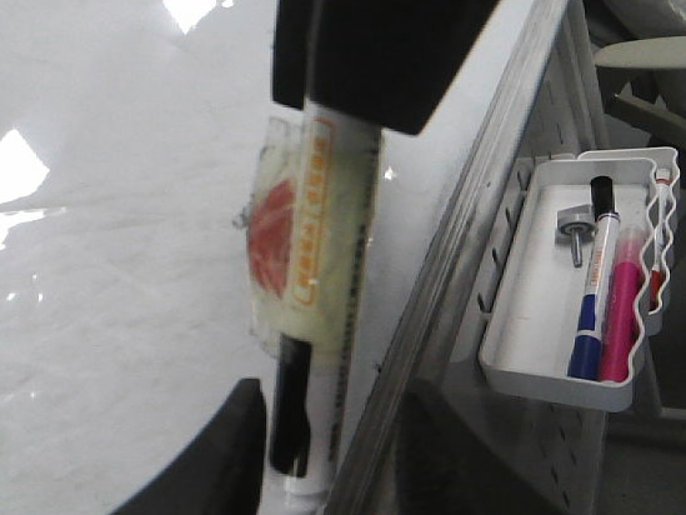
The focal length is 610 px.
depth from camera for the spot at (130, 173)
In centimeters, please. Roughly 21.6 cm
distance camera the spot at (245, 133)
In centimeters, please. Roughly 24.2 cm
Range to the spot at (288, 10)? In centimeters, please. Roughly 11.0 cm
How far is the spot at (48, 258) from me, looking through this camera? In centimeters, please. Roughly 19.1 cm
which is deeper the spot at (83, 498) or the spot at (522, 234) The spot at (522, 234)
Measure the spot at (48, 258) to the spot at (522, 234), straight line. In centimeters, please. Roughly 35.2 cm
